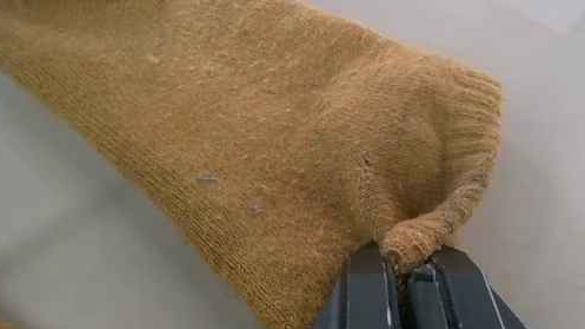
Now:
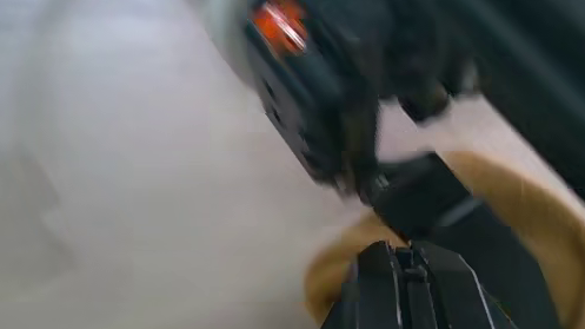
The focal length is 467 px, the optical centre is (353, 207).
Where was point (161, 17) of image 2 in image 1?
out of view
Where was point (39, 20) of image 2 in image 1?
out of view
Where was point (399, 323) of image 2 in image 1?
on the gripper
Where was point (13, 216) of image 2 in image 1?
out of view
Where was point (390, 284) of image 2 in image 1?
on the gripper
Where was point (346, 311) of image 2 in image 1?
on the gripper
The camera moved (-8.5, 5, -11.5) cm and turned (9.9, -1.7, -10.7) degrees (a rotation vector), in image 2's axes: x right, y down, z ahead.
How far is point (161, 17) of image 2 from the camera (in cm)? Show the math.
In image 1: out of view, so can't triangulate
Depth by eye ≈ 23.4 cm
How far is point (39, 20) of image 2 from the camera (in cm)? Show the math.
In image 1: out of view, so can't triangulate
Depth by eye ≈ 21.1 cm
